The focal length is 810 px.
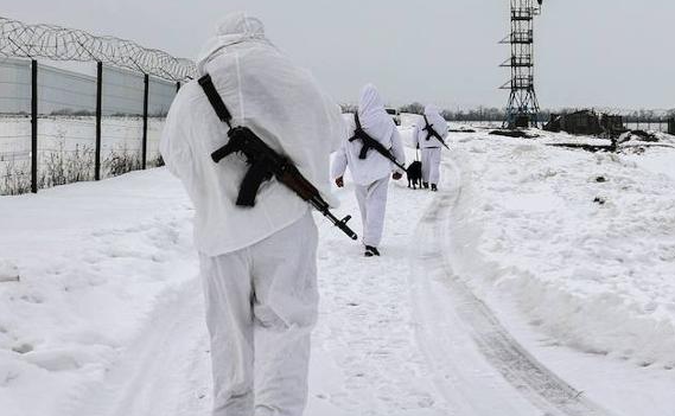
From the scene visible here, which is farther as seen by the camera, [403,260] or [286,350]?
[403,260]

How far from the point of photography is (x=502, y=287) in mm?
8235

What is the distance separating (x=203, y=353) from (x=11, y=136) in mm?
10426

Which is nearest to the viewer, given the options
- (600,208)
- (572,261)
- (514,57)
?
(572,261)

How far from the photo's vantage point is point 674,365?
5.55m

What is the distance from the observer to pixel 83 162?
1888 centimetres

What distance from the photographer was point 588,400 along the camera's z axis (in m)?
5.02

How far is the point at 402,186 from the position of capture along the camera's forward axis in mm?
20135

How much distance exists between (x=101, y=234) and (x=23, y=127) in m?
6.67

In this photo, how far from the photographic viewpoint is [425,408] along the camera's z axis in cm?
483

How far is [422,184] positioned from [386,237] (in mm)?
8059

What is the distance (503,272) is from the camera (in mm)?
8660

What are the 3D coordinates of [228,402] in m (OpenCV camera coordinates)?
(-0.52, 0.96, 4.30)

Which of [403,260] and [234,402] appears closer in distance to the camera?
[234,402]

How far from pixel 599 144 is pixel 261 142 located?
3446 centimetres

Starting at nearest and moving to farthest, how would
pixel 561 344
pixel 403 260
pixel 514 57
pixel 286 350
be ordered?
pixel 286 350 < pixel 561 344 < pixel 403 260 < pixel 514 57

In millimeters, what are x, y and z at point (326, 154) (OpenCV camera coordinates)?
(-47, -285, 4315)

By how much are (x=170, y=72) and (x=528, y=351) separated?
15568 millimetres

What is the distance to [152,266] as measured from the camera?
29.6 feet

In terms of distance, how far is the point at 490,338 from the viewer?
6.46 m

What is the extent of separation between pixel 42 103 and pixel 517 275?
10930 millimetres

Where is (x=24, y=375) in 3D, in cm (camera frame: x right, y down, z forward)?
(-184, 98, 532)

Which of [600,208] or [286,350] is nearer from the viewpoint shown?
[286,350]
